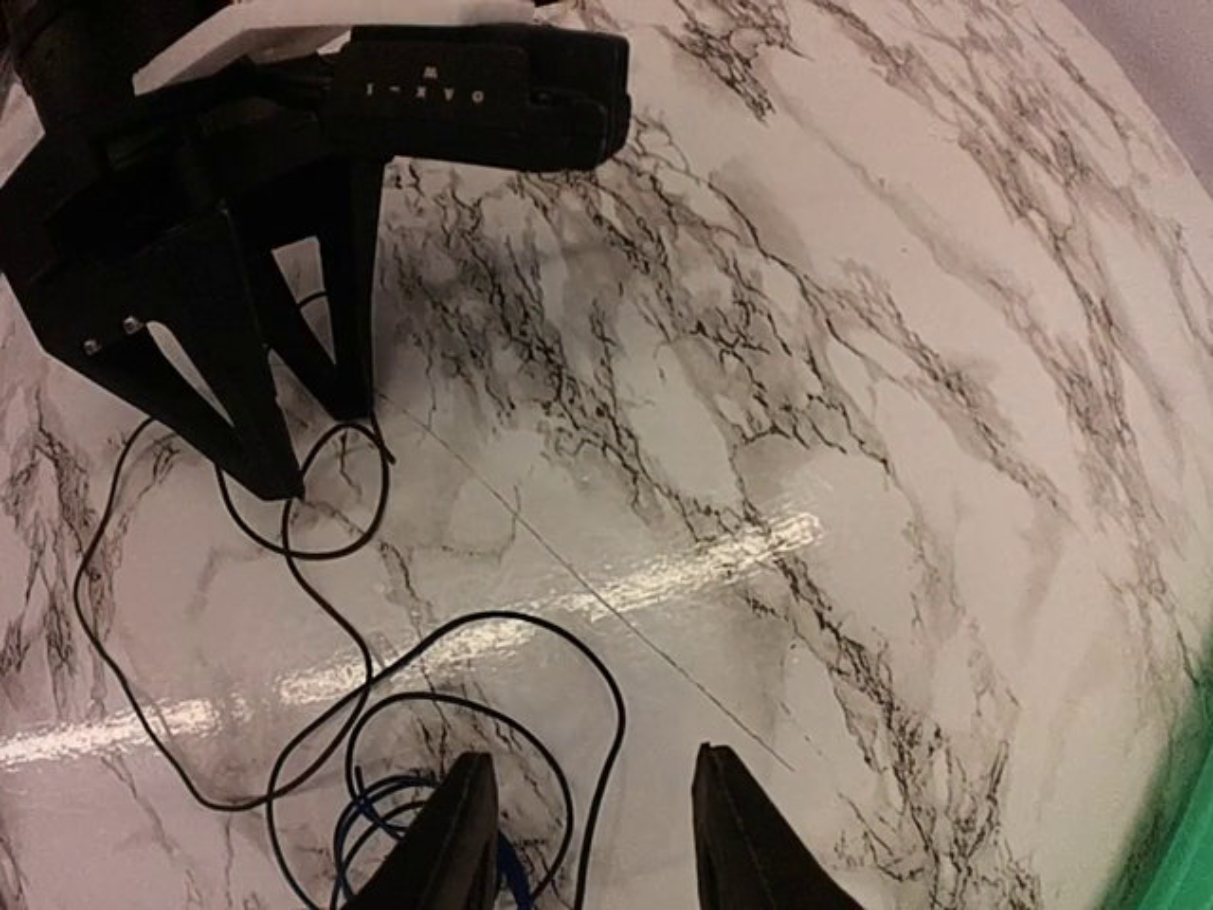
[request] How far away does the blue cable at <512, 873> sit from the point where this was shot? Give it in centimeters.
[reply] 16.1
